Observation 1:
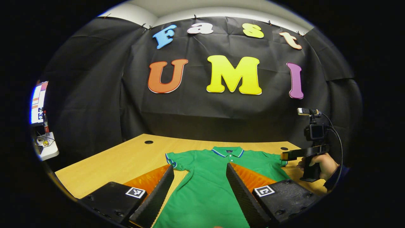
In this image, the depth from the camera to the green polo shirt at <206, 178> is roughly 0.256 metres.
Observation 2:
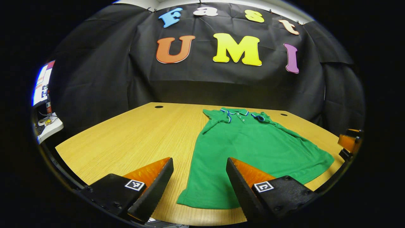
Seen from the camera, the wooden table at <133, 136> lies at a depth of 0.245 metres.
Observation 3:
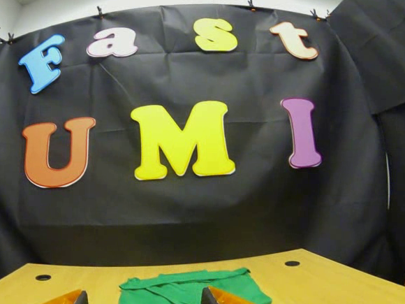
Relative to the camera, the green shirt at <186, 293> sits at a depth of 0.445 metres.
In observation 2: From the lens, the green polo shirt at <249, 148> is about 0.223 metres away.
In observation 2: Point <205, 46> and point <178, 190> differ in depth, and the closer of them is point <178, 190>.
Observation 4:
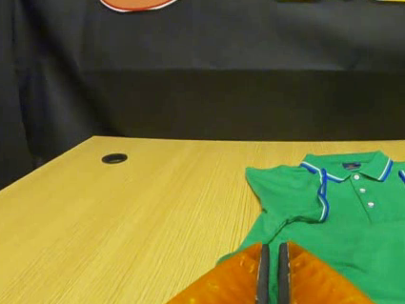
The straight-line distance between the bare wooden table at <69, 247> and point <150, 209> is 0.131 metres.
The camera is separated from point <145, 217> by 0.391 metres.
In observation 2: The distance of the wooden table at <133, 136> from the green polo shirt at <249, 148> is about 0.328 metres.
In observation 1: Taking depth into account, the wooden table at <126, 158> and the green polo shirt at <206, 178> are 0.315 metres apart.
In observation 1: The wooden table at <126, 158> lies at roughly 0.290 metres from the camera.
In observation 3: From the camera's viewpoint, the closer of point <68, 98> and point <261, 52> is point <68, 98>.
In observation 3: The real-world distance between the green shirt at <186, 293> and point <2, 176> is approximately 0.764 metres.
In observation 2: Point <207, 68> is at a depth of 0.589 metres.
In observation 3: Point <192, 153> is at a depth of 0.768 metres.
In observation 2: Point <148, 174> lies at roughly 0.083 metres from the camera.
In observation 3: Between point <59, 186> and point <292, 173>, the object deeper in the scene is point <292, 173>.
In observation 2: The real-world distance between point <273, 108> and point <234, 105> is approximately 0.338 metres.
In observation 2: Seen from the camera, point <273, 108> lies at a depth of 0.644 metres.
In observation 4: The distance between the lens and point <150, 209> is 0.411 metres.
